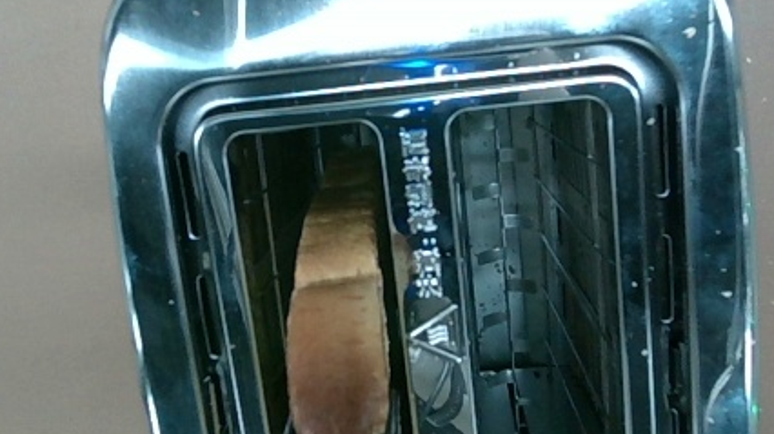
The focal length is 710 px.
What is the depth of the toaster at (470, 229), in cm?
16.8
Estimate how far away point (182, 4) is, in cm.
16.0
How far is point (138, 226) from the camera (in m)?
0.170
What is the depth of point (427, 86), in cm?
15.8
